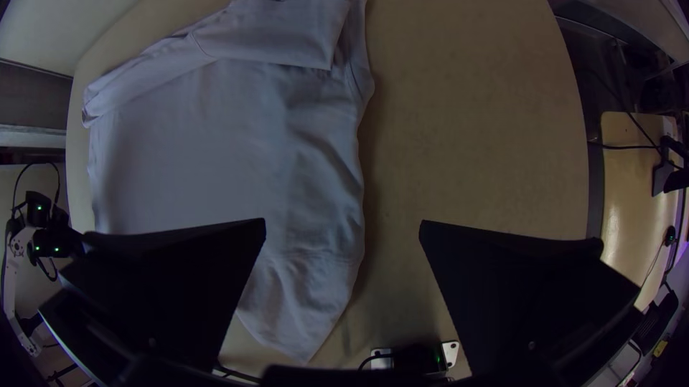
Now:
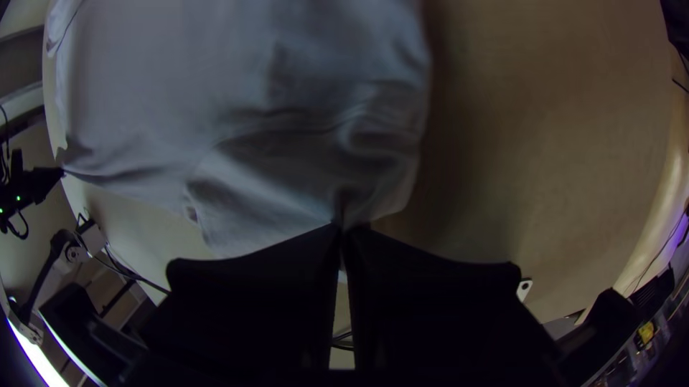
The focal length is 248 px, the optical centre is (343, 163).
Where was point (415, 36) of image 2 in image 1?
[359, 213]
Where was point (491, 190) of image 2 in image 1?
[409, 286]
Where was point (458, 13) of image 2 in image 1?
[385, 194]
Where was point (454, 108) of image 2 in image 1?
[382, 245]
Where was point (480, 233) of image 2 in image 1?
[407, 310]
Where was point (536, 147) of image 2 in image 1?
hidden
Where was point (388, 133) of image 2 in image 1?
[345, 260]
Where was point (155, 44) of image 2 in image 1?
[205, 182]
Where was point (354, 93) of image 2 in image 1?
[328, 240]
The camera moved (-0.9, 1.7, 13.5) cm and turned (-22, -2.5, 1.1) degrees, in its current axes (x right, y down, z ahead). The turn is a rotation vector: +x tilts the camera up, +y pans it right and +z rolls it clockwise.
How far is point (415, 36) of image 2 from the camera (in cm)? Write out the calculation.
Same point in image 1: (359, 213)
Lens distortion: too large to triangulate
Depth by eye ≈ 10.7 cm
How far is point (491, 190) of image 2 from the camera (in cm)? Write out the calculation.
Same point in image 1: (409, 286)
Lens distortion: too large to triangulate
Depth by eye ≈ 14.0 cm
